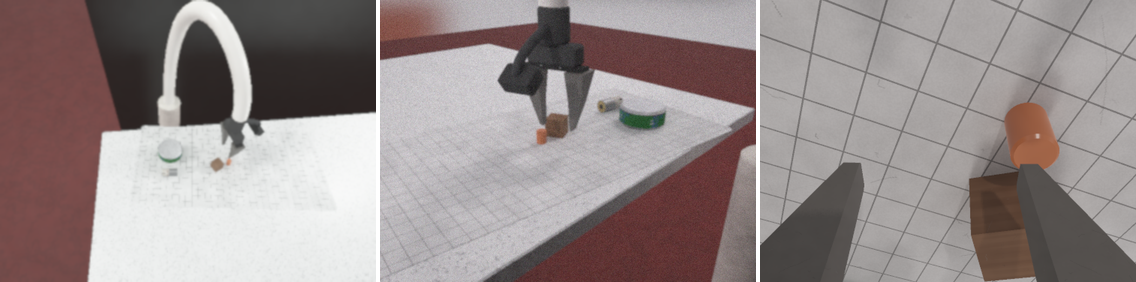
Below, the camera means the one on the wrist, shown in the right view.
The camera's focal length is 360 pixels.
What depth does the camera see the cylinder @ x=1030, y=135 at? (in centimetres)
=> I'd say 12.2 centimetres.
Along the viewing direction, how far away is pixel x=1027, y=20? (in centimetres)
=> Roughly 12.0 centimetres from the viewpoint.
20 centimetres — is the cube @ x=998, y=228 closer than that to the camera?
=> Yes
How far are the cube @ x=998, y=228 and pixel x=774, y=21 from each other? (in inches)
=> 4.3 inches
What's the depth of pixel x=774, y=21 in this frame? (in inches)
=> Around 4.8 inches.
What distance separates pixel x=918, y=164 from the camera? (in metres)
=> About 0.160 metres.
